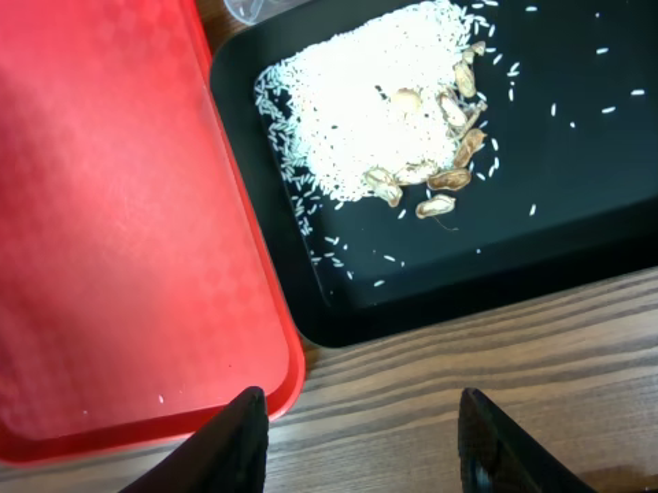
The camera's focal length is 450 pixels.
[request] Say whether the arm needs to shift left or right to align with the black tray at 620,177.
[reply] right
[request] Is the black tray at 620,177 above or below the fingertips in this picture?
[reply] above
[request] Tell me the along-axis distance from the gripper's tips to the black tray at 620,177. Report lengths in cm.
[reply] 18.0 cm
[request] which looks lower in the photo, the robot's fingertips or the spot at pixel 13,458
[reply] the spot at pixel 13,458
